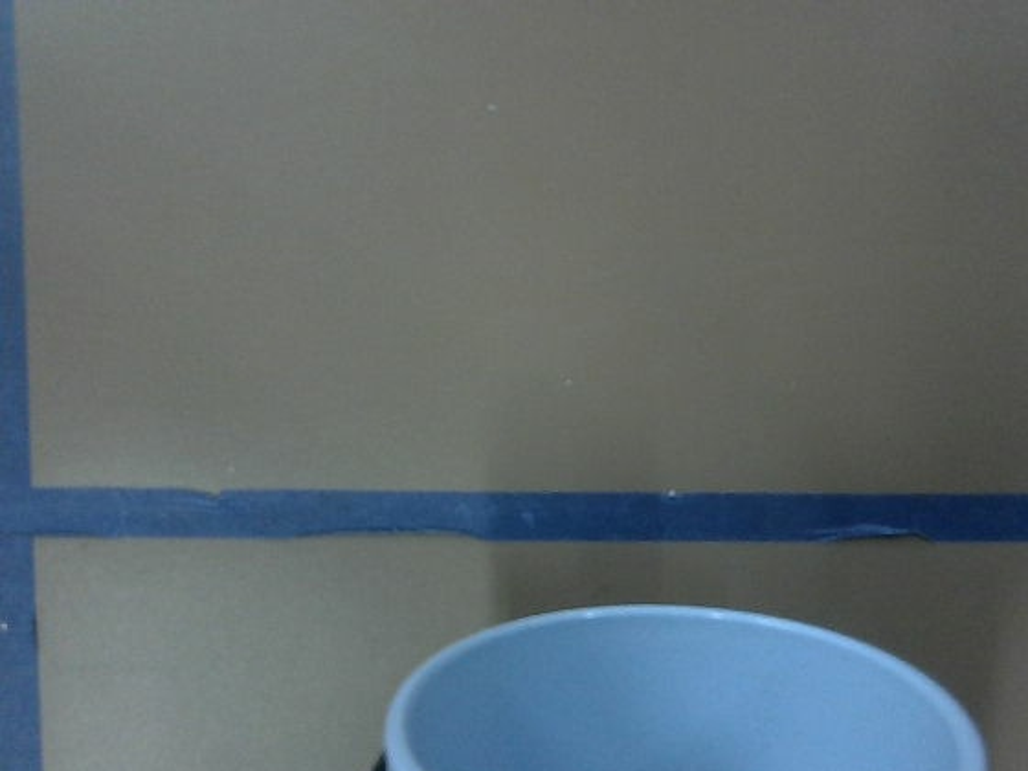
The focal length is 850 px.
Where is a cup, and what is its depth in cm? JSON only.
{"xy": [614, 742], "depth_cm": 14.2}
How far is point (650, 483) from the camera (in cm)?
17.0
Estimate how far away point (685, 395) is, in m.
0.17
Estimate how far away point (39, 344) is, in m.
0.16
